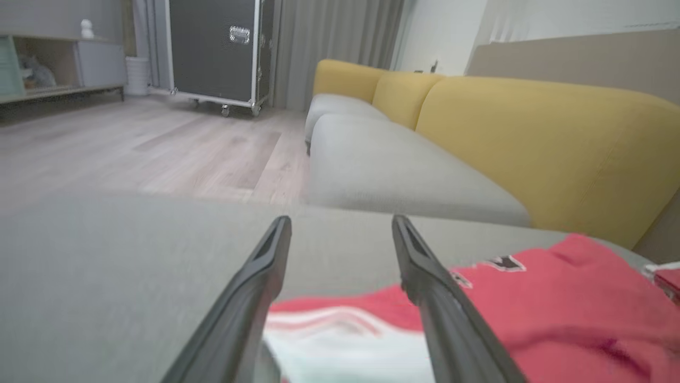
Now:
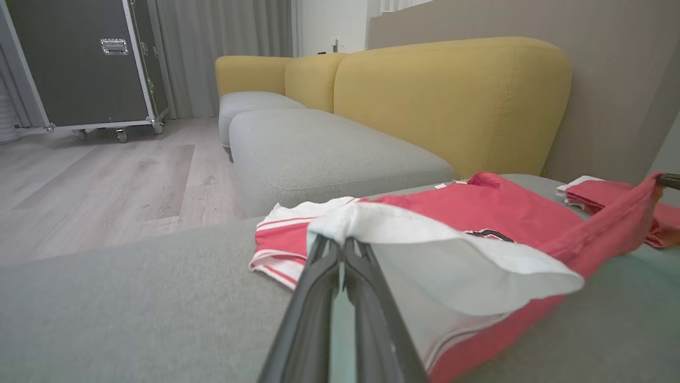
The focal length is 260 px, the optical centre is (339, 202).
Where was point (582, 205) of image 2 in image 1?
[671, 293]
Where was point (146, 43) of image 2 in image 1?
[265, 36]
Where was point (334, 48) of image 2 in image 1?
[433, 68]
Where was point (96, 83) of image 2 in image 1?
[218, 63]
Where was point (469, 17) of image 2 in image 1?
[589, 62]
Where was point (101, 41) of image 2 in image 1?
[230, 28]
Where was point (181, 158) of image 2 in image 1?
[267, 141]
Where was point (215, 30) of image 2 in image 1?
[325, 34]
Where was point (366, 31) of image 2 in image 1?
[470, 57]
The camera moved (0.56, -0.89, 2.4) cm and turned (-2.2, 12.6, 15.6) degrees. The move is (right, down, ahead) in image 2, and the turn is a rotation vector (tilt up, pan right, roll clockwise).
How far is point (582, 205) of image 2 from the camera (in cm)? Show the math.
Same point in image 1: (671, 293)
Lens distortion: too large to triangulate
Depth by eye ≈ 39.9 cm
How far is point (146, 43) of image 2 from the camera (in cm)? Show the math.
Same point in image 1: (265, 36)
Lens distortion: too large to triangulate
Depth by eye ≈ 212.0 cm
